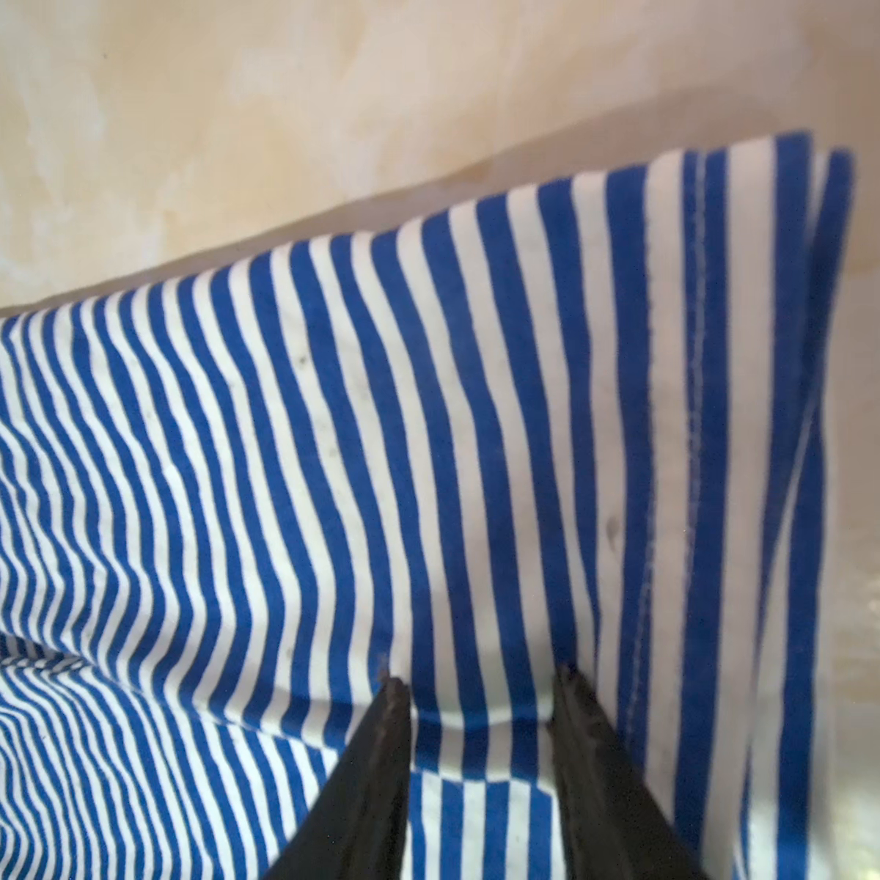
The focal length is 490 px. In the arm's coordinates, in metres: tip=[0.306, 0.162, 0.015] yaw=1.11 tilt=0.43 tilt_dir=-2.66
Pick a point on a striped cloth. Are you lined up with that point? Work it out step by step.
Striped cloth: pixel (447, 450)
Spot straight below the gripper: (489, 705)
Gap right in the picture ≈ -0.009 m
Gap up in the picture ≈ 0.047 m
Picture right, in the arm's axes = (cos(yaw), sin(yaw)) = (cos(1.11), sin(1.11)) = (0.445, 0.896)
Picture up, in the arm's axes = (-sin(yaw), cos(yaw)) = (-0.896, 0.445)
Move = gap right × picture right + gap up × picture up = -0.009 × (0.445, 0.896) + 0.047 × (-0.896, 0.445) = (-0.046, 0.013) m
Target = tip + move = (0.306, 0.162) + (-0.046, 0.013) = (0.260, 0.175) m
Distance to move = √((-0.046)² + 0.013²) = 0.048 m
Lined up (within 0.02 m)? 0.048 ≥ 0.02, so no
